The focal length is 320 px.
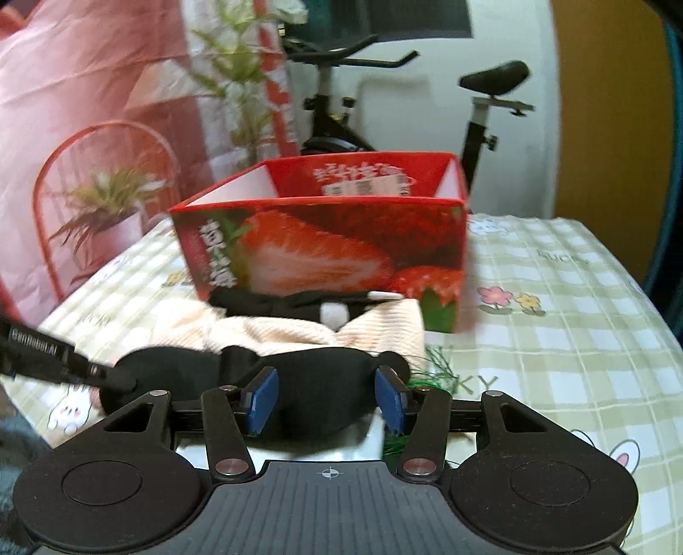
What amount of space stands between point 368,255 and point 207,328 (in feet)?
0.56

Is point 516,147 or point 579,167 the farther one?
point 516,147

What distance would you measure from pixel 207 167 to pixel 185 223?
0.62 metres

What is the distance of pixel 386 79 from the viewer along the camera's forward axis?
1128mm

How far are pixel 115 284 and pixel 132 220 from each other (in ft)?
0.92

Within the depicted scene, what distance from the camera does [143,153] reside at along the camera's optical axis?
2.106 feet

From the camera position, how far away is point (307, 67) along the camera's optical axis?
112.1 cm

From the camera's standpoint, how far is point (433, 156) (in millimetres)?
398

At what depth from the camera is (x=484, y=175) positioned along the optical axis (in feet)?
3.74

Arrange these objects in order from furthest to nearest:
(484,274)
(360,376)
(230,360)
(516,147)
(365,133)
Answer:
(365,133) → (516,147) → (484,274) → (230,360) → (360,376)

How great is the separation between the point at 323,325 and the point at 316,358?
119 mm

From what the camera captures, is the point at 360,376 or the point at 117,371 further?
the point at 117,371

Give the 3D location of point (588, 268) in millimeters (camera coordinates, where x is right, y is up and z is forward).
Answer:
(369, 44, 341)

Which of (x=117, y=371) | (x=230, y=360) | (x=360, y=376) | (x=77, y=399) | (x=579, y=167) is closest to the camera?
(x=360, y=376)

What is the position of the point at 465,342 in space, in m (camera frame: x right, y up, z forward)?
(0.126, -0.040, 0.273)

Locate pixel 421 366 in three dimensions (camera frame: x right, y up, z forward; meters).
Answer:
(0.070, -0.051, 0.230)

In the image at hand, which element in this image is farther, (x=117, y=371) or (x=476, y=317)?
(x=476, y=317)

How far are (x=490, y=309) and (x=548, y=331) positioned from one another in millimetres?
69

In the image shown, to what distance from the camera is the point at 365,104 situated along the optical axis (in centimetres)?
124.2

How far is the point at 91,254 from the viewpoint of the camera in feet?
1.96

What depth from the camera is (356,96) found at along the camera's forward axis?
1240 millimetres

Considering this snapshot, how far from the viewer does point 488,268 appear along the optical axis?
37.3 cm

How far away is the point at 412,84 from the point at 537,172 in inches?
24.77
